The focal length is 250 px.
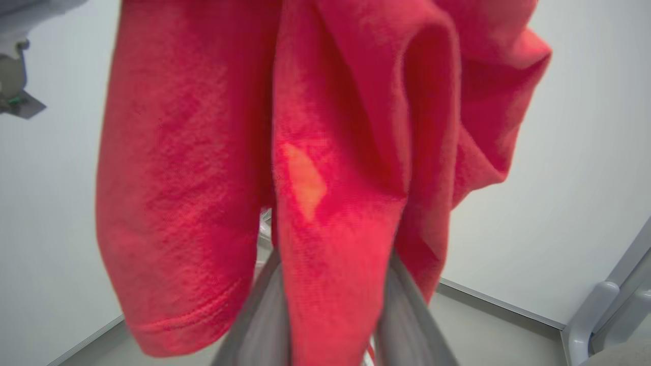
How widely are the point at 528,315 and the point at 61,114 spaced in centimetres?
109.6

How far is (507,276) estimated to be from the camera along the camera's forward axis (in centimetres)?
60.1

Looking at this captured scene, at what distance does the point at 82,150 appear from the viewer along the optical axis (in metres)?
0.452

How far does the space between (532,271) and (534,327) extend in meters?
0.213

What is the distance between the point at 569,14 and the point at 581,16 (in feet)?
0.057

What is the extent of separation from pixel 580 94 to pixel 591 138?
0.275 feet

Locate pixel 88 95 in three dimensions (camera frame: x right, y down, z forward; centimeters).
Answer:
(-44.6, -16.4, 45.1)

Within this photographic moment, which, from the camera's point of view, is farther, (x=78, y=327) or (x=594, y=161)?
(x=78, y=327)

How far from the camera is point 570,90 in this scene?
43.0 centimetres

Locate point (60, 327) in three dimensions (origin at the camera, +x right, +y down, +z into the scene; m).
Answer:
(-0.529, 0.292, 0.465)

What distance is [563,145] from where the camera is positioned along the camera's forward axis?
463 mm

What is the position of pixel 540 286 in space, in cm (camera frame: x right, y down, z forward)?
(50.8, 24.8, 57.0)

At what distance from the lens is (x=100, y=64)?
1.512ft

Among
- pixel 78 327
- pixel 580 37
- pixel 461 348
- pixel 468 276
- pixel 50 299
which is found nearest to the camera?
pixel 580 37

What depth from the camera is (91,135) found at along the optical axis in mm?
464

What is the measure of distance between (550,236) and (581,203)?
93mm

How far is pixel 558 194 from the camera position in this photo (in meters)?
0.494

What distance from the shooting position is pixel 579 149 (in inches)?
17.82

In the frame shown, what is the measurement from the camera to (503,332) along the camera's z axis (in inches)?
24.95

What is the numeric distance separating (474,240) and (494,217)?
7.9 centimetres

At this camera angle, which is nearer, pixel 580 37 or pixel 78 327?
pixel 580 37

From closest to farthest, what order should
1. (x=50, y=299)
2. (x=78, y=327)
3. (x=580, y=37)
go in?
(x=580, y=37) → (x=50, y=299) → (x=78, y=327)

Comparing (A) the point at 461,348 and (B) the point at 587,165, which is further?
(A) the point at 461,348
